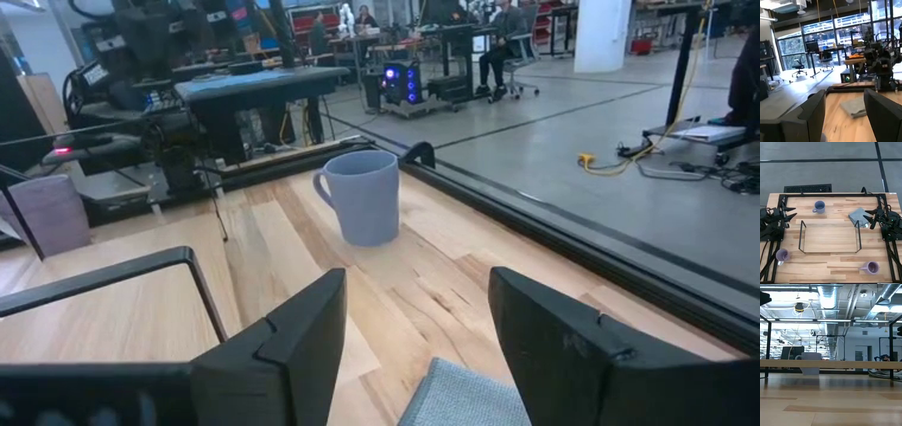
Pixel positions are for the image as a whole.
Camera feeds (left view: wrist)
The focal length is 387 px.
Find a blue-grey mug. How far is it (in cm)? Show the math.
Location: (361, 195)
Endpoints: (356, 151), (356, 245)
Span in pixels = 245 - 151 = 94 px
Actual span ≈ 11.6 cm
Depth = focal length × actual span / span in pixels = 387 × 11.6 / 94 = 47.8 cm
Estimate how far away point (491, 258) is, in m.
0.43
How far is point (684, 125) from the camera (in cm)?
316.3
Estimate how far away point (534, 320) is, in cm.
7.9
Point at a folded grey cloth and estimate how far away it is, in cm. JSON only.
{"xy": [467, 396], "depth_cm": 25.1}
